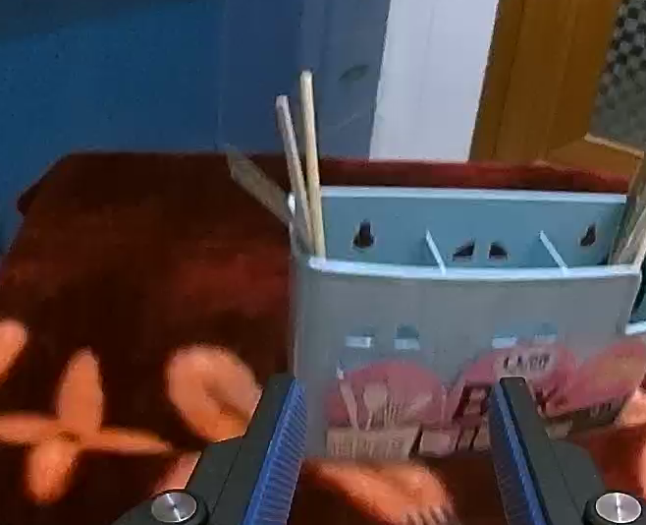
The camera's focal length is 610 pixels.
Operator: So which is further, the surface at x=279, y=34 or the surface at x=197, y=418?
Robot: The surface at x=279, y=34
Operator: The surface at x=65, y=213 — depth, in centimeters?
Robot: About 44.2 centimetres
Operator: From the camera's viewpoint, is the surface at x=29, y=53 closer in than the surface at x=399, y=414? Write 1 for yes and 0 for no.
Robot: 0
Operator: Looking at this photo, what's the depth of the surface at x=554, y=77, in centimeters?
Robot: About 144.9 centimetres
